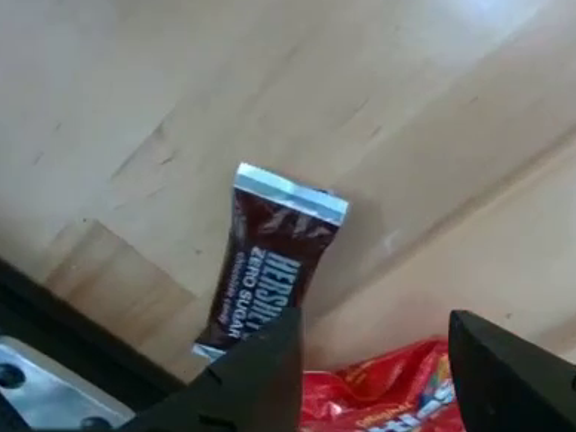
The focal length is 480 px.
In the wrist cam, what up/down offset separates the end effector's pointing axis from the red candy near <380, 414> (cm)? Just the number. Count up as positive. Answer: -5.0
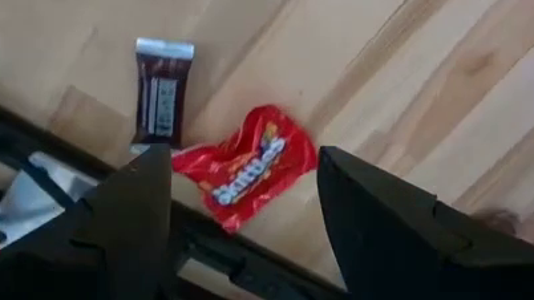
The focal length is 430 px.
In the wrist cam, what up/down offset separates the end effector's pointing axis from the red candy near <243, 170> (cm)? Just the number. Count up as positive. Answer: -7.7
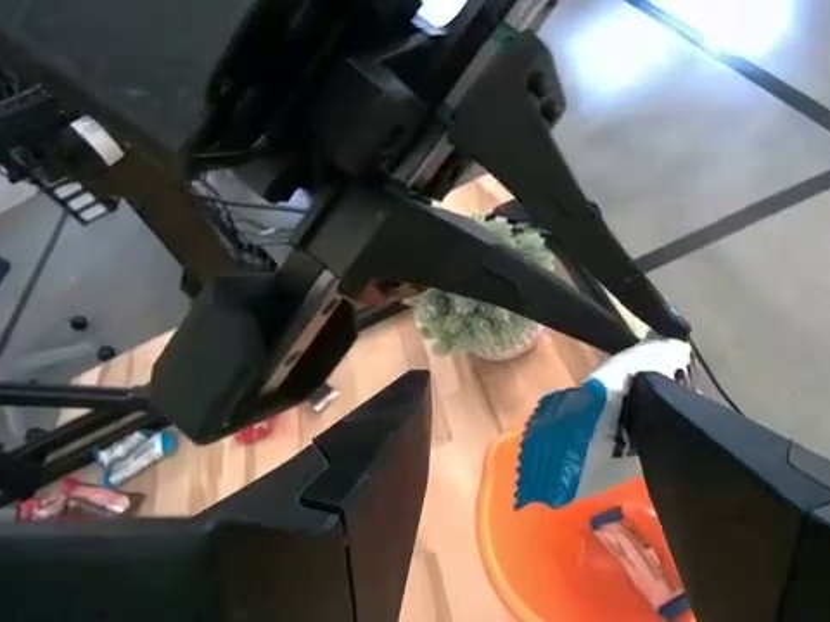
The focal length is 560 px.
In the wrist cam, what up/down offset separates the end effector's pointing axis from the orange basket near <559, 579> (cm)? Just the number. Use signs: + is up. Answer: -25.1
